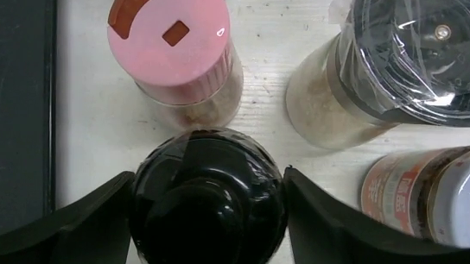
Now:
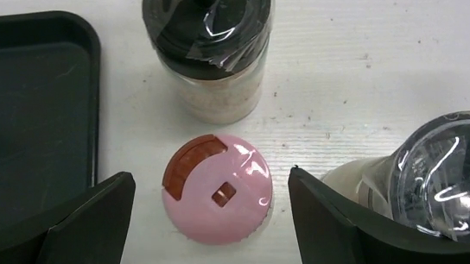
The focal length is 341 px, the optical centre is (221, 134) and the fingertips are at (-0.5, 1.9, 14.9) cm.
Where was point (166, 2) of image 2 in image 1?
out of view
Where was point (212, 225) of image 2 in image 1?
[164, 66]
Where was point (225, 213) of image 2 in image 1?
[176, 53]
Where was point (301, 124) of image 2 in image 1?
[278, 14]
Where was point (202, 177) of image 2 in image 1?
[152, 14]
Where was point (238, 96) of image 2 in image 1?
out of view
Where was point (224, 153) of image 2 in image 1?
out of view
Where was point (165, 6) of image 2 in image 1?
out of view
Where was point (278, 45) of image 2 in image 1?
out of view
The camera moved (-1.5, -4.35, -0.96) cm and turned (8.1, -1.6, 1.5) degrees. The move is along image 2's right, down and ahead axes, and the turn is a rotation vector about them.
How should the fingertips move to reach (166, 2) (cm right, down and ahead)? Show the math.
Same point in image 1: out of view, so can't triangulate
Estimated depth ≈ 16.0 cm
Right of the camera = (x - centre x) · depth / focal length = (166 - 221) · 16.0 / 341 = -2.6 cm
Down from the camera = (y - centre y) · depth / focal length = (2 - 134) · 16.0 / 341 = -6.2 cm
Offset = (right, down, depth) - fingertips = (-2.6, -6.2, 16.0) - (-0.5, 1.9, 14.9) = (-2.1, -8.1, 1.1) cm
Would closing now pinch that exact spot? no
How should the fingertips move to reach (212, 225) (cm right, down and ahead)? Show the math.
Same point in image 1: (164, 66)
Lens distortion: small
Without the rotation = (164, 66) rotated by (-8.1, 1.6, -1.5) degrees = (174, 117)
Parallax in y = 117 - 225 = -108 px
Pixels from centre = 117 - 134 = -17 px
Depth = (focal length · move down - pixels from centre · move ahead) / parallax = (341 · (-4.35) - (-17) · (-0.96)) / (-108) = (-1483.35 - 16.32) / (-108) = -1499.67 / (-108) = 13.9 cm
Right of the camera = (x - centre x) · depth / focal length = (212 - 221) · 13.9 / 341 = -0.4 cm
Down from the camera = (y - centre y) · depth / focal length = (225 - 134) · 13.9 / 341 = 3.7 cm
Offset = (right, down, depth) - fingertips = (-0.4, 3.7, 13.9) - (-0.5, 1.9, 14.9) = (0.1, 1.8, -1.0) cm
Would closing now pinch that exact spot? yes
